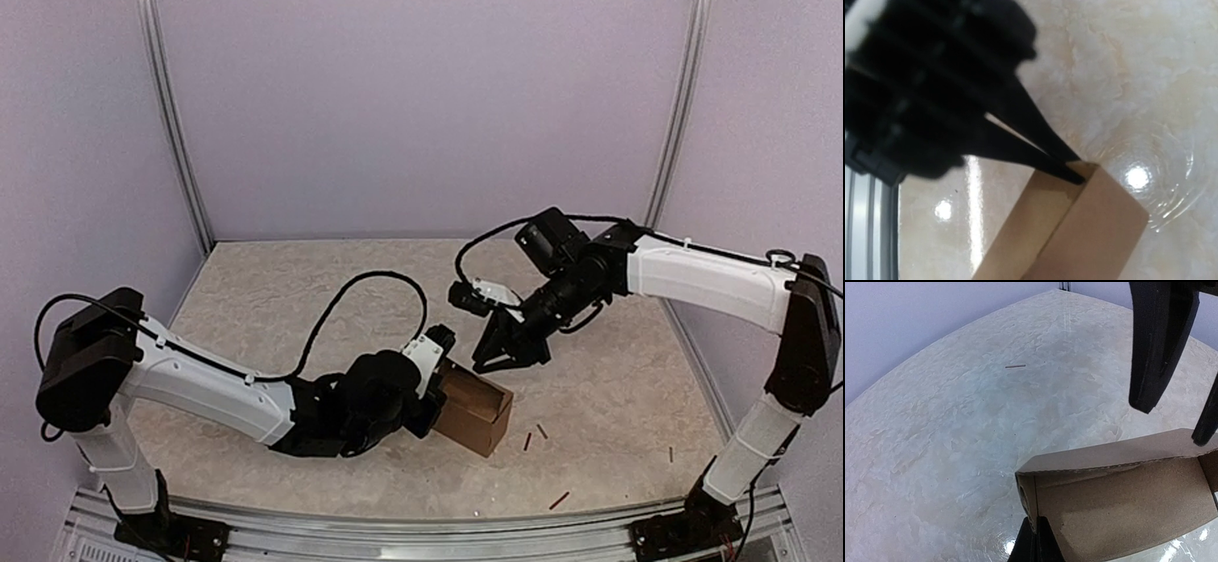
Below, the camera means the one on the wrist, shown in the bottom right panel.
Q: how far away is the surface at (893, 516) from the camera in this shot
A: Roughly 205 mm.
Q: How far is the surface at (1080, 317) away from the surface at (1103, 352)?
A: Roughly 160 mm.
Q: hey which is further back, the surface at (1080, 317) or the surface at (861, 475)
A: The surface at (1080, 317).
